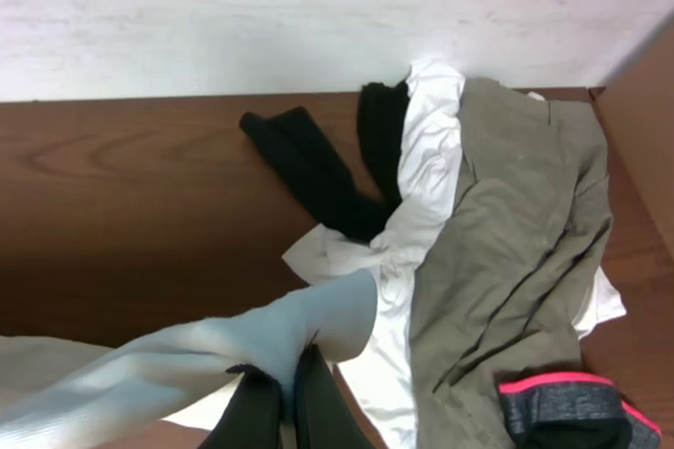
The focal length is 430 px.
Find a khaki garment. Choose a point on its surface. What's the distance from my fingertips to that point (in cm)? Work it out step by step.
Where the fingertips would meet: at (288, 378), depth ≈ 9.5 cm
Khaki garment: at (506, 274), depth ≈ 49.5 cm
Forward = object depth - fingertip depth = 49.5 - 9.5 = 40.0 cm
Right of the fingertips ≈ 25.3 cm
Down from the fingertips ≈ 2.7 cm
Distance = √(forward² + right² + down²) = √(40.0² + 25.3² + 2.7²) = 47.4 cm
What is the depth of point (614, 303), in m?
0.538
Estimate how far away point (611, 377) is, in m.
0.506
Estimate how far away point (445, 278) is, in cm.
51.3
